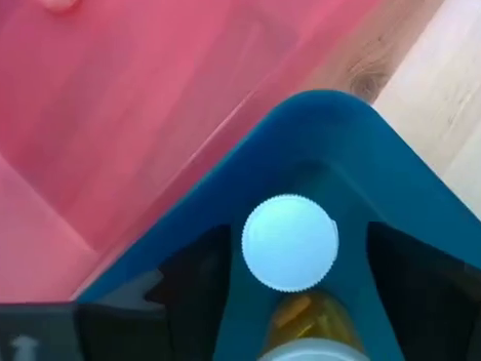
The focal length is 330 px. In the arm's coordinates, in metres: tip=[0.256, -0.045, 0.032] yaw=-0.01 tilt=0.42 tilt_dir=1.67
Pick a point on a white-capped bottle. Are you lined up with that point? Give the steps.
White-capped bottle: at (289, 243)
Going straight down, the gripper lands at: (297, 237)
Error right in the image ≈ -0.003 m
Error up in the image ≈ 0.000 m
Image right, in the arm's axes = (cos(yaw), sin(yaw)) = (cos(-0.01), sin(-0.01)) = (1.000, -0.010)
Image up, in the arm's axes = (-sin(yaw), cos(yaw)) = (0.010, 1.000)
Move = error right * image right + error up * image up = -0.003 * (1.000, -0.010) + 0.000 * (0.010, 1.000) = (-0.003, 0.000) m
Target = tip + move = (0.256, -0.045) + (-0.003, 0.000) = (0.253, -0.045) m
Distance to move = sqrt((-0.003)^2 + 0.000^2) = 0.003 m
Lined up (within 0.02 m)? 0.003 < 0.02, so yes
